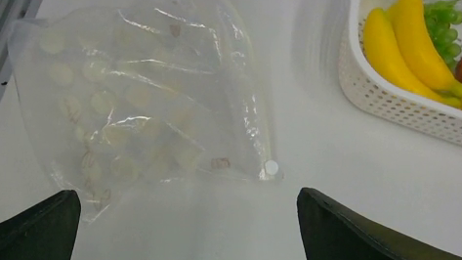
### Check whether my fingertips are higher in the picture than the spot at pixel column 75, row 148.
no

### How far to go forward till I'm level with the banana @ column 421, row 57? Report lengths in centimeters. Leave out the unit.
30.1

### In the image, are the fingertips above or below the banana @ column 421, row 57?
below

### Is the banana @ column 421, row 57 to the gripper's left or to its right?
right

